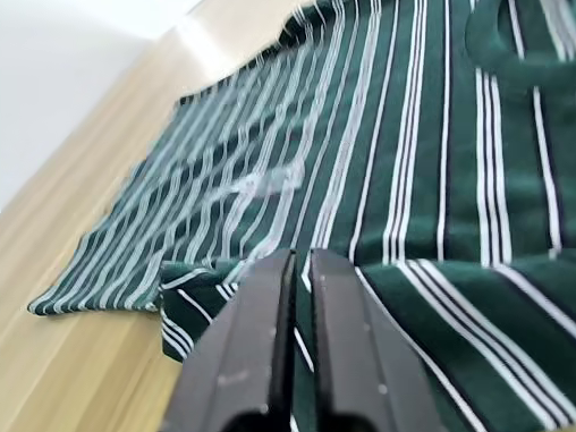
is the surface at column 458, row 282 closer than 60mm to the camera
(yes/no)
no
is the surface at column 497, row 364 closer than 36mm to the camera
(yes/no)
no
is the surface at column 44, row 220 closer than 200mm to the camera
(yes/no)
no
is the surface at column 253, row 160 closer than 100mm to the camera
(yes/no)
no
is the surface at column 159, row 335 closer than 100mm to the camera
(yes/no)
no
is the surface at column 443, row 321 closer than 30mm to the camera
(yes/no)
no
